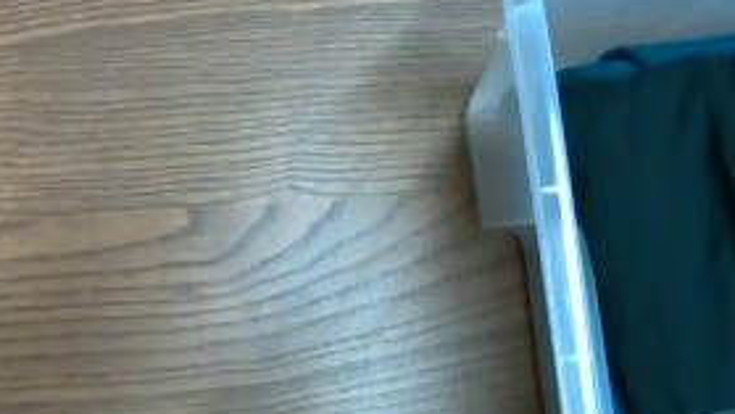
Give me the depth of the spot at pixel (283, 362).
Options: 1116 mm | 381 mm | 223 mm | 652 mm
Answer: 381 mm
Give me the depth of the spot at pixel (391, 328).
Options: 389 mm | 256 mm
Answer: 389 mm
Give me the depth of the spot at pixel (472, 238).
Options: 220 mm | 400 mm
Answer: 400 mm
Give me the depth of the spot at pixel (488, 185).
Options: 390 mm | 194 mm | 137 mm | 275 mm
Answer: 390 mm
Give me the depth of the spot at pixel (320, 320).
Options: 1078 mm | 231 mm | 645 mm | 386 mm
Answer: 386 mm
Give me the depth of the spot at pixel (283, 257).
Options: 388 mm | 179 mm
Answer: 388 mm
